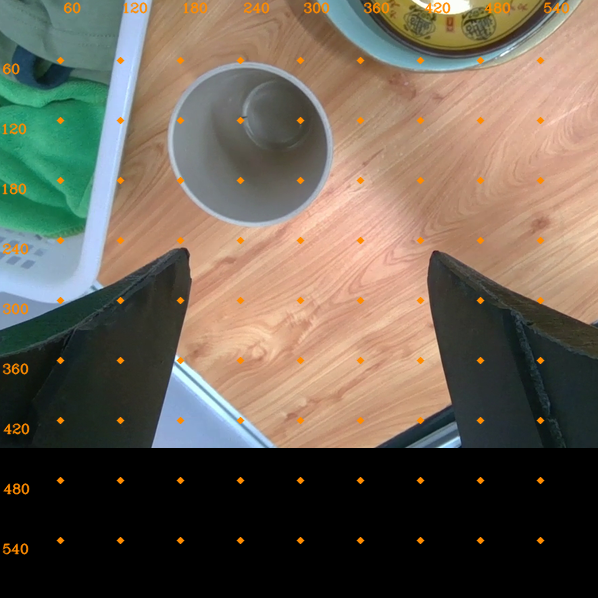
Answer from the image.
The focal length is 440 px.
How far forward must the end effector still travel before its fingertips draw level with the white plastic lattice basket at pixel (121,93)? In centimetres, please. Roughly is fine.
13
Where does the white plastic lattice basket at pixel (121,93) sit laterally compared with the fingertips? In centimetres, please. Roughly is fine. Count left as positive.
11
